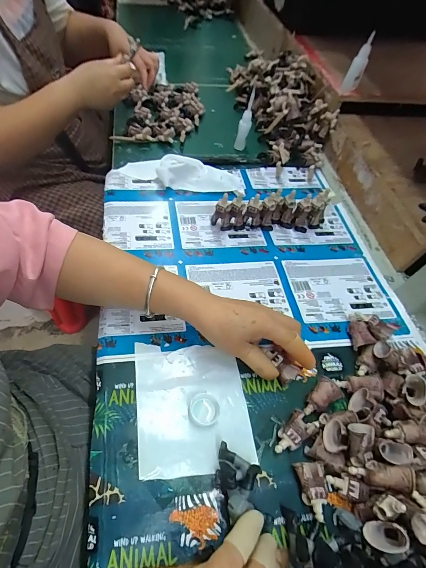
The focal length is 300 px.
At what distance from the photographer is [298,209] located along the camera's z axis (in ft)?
1.63

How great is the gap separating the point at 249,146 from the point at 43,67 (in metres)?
0.47

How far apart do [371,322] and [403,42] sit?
0.77 meters

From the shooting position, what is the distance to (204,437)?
30.1 cm

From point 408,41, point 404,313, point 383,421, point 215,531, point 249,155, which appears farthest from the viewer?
point 408,41

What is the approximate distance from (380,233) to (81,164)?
67.3 cm

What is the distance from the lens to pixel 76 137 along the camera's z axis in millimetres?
742

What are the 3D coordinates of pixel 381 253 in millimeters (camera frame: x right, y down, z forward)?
(261, -42, 525)

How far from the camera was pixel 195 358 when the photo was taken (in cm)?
35.6

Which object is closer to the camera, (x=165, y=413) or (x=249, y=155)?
(x=165, y=413)

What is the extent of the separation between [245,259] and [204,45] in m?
0.78

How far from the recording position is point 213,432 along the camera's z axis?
30.6 centimetres

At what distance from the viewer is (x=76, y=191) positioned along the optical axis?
701mm

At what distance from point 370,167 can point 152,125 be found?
408 millimetres

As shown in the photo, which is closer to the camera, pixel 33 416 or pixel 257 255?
pixel 33 416

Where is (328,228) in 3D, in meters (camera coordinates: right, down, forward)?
(0.185, -0.086, 0.540)

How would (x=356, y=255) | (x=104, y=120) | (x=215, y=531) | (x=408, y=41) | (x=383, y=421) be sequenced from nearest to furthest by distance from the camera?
(x=215, y=531), (x=383, y=421), (x=356, y=255), (x=408, y=41), (x=104, y=120)

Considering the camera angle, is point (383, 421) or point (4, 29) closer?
point (383, 421)

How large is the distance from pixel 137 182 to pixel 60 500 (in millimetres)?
482

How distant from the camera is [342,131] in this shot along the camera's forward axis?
0.62 metres

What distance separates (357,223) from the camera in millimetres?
549

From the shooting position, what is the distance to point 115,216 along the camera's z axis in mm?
475

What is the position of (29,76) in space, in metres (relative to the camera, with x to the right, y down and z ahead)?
(-0.375, -0.414, 0.601)
